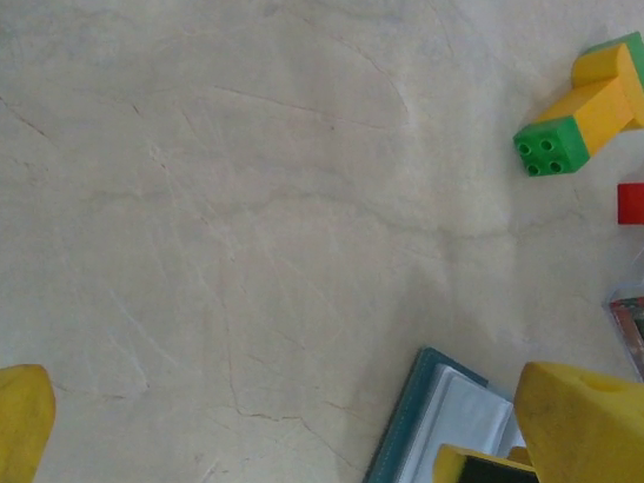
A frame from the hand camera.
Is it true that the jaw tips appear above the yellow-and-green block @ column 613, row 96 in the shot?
no
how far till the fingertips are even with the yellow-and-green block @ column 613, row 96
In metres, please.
0.24m
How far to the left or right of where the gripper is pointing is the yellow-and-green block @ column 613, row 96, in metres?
0.22m to the right
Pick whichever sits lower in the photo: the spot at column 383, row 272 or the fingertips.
the fingertips
